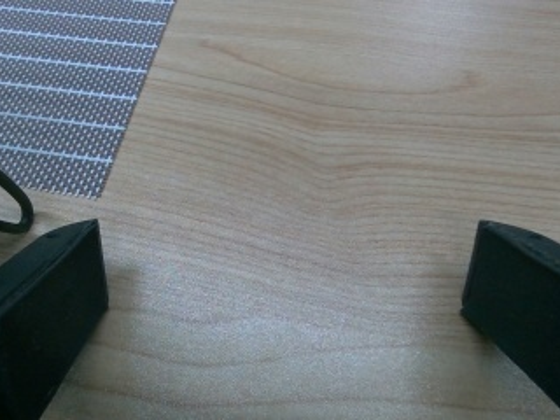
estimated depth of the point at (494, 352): 4 inches
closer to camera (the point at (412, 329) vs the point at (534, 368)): The point at (534, 368)
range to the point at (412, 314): 4 inches
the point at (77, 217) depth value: 4 inches
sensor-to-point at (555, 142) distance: 5 inches
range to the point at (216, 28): 6 inches
